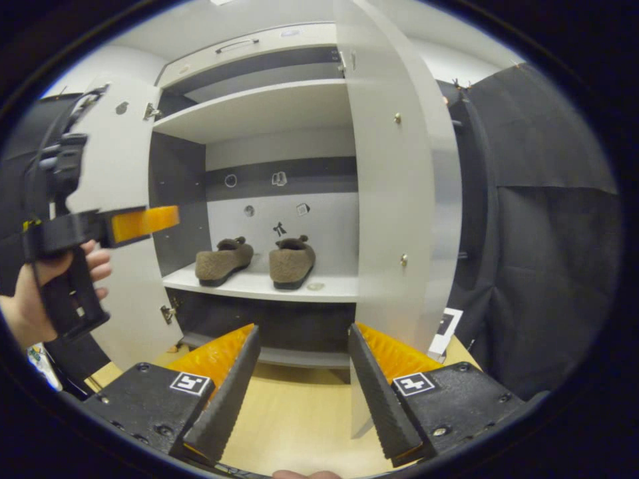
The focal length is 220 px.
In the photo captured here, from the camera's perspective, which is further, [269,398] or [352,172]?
[352,172]

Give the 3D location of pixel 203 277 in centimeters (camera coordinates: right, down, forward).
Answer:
(-23.9, 8.9, 38.9)

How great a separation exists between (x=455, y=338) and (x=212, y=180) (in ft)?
3.463

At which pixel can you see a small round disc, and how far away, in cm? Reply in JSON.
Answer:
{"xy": [315, 286], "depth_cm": 40.9}

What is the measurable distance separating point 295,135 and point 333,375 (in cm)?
78.7

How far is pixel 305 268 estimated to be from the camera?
1.364 ft

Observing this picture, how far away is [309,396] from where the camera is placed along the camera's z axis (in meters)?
0.381

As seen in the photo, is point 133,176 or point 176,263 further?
point 176,263

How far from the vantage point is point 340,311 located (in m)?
0.621

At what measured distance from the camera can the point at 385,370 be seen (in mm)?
79

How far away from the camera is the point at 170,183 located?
458 millimetres

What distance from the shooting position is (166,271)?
1.450 ft

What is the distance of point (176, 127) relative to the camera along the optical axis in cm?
38.0

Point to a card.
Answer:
(440, 329)

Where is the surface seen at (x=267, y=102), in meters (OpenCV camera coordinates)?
(-0.101, -0.326, 0.348)

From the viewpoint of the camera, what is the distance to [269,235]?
2.181 ft

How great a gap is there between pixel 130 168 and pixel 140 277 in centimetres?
27.7

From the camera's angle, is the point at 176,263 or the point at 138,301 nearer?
the point at 138,301

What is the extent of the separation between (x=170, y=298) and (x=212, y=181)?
1.472 feet
